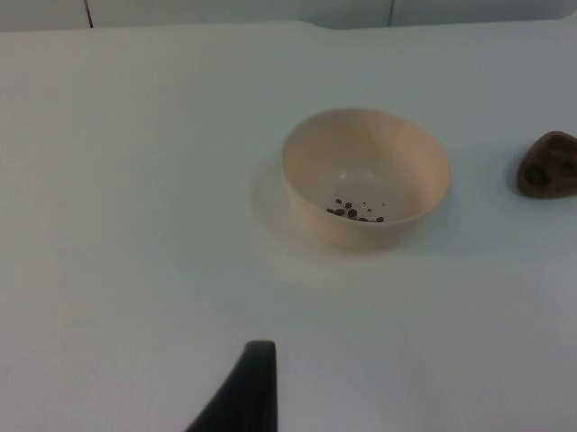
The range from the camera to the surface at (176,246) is 49 centimetres.
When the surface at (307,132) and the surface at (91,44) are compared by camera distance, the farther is the surface at (91,44).
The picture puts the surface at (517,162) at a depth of 59 centimetres.
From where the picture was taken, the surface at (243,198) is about 53 centimetres away.
